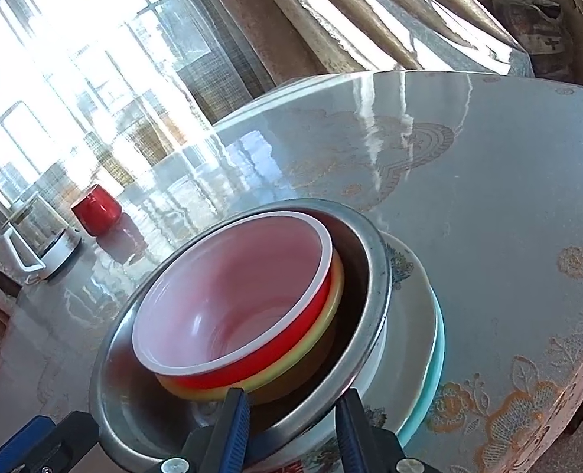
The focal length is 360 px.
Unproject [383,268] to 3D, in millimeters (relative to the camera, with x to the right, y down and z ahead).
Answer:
(38, 13, 147)

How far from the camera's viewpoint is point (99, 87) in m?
1.032

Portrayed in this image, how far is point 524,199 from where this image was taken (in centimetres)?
23.9

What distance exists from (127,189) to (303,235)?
0.838 metres

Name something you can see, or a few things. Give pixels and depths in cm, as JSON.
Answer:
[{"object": "basin", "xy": [111, 361], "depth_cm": 18.2}]

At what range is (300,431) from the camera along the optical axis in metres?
0.108

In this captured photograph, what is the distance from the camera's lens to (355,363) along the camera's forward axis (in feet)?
0.388

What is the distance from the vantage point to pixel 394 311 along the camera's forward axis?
0.548 feet

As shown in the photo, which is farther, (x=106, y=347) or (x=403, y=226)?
(x=403, y=226)

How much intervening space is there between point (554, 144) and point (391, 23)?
0.927m

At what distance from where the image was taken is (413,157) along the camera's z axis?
0.353 metres

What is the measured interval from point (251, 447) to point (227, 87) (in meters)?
1.252

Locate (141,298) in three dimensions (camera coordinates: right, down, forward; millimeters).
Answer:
(-97, 37, 217)

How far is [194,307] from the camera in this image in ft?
0.686

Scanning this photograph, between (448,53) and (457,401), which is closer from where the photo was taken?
(457,401)

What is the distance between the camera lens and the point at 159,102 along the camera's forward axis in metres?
1.114

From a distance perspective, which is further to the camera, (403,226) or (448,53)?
(448,53)

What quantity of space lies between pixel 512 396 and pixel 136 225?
605 mm
